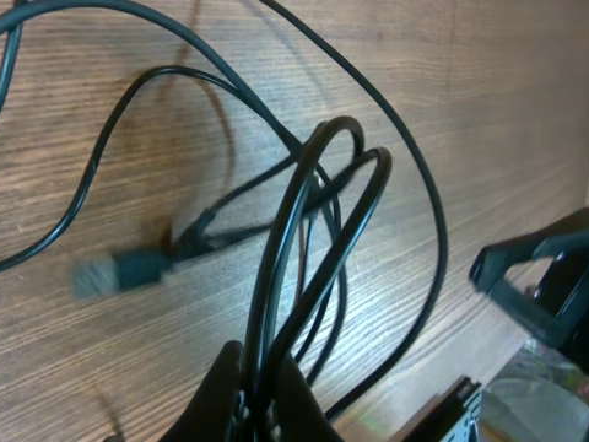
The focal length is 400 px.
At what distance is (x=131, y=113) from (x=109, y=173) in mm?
29

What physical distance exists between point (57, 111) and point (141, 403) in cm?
15.3

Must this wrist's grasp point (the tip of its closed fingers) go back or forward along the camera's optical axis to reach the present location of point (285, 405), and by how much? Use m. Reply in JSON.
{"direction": "back", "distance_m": 0.031}

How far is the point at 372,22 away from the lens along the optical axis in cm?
26.7

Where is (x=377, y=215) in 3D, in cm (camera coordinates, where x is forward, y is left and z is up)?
(31.5, -6.3, 0.4)

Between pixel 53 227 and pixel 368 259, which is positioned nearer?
pixel 53 227

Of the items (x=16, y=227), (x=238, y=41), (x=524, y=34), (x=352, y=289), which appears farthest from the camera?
(x=524, y=34)

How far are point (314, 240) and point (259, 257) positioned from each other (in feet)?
0.15

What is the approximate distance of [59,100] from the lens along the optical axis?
153 millimetres

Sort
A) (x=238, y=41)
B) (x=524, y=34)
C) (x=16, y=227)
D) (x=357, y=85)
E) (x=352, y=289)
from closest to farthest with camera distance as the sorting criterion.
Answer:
(x=16, y=227)
(x=238, y=41)
(x=357, y=85)
(x=352, y=289)
(x=524, y=34)

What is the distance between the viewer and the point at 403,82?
303mm

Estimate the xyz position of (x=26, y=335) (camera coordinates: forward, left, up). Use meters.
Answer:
(0.161, 0.116, -0.050)

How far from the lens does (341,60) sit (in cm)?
25.5

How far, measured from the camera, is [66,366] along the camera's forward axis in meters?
0.18

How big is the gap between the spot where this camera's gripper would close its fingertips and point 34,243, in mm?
119

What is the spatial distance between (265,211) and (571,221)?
5.83 inches

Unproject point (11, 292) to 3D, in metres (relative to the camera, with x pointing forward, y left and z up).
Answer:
(0.154, 0.117, -0.030)

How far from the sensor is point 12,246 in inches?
5.95

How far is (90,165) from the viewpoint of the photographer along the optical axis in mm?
166

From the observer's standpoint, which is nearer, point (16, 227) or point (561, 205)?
point (16, 227)

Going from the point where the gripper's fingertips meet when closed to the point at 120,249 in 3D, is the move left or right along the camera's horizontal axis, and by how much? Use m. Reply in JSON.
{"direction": "left", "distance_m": 0.073}

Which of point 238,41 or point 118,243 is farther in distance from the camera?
point 238,41

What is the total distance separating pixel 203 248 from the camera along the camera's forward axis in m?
0.21

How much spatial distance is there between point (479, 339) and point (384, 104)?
36.4cm

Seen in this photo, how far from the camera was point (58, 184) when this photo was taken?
0.519 feet

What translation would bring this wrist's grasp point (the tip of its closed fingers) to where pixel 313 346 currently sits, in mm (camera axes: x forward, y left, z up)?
(201, -23, -59)
